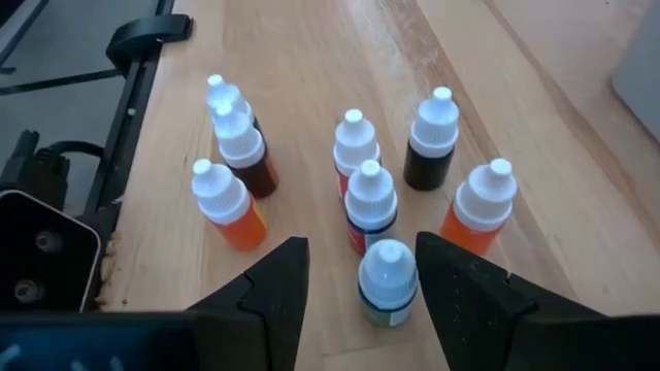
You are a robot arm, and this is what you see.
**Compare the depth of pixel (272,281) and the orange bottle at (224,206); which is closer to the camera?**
pixel (272,281)

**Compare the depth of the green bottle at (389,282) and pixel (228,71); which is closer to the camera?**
the green bottle at (389,282)

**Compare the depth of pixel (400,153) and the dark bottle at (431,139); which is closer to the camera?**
the dark bottle at (431,139)

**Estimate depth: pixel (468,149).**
roughly 15.9 cm

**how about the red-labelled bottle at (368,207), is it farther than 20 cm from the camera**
no

